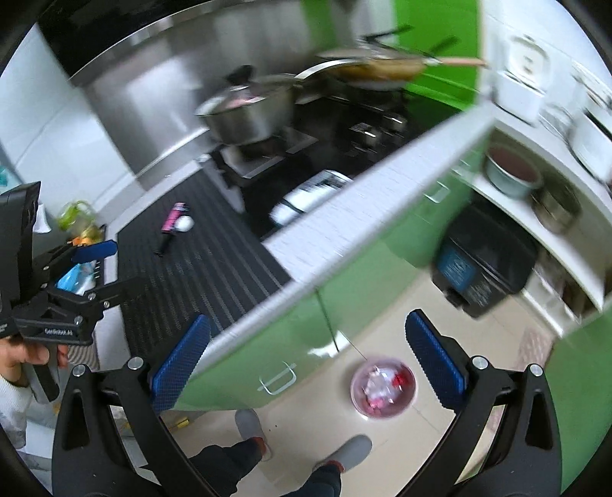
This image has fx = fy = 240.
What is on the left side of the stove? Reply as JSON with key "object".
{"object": "metal pot with a lid"}

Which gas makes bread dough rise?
Carbon dioxide

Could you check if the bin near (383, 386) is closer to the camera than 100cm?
yes

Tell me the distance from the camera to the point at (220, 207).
That's 43.5cm.

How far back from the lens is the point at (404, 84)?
Close to 49.7cm.

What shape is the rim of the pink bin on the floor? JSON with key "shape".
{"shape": "round"}

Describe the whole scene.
This is a kitchen with green cabinets, a pale countertop and a black stove holding cookware. A dark ribbed mat with a few small items lies on the counter, and a pink bin with rubbish stands on the tiled floor. A person's slippered feet are at the bottom, and a hand at the left holds another gripper.

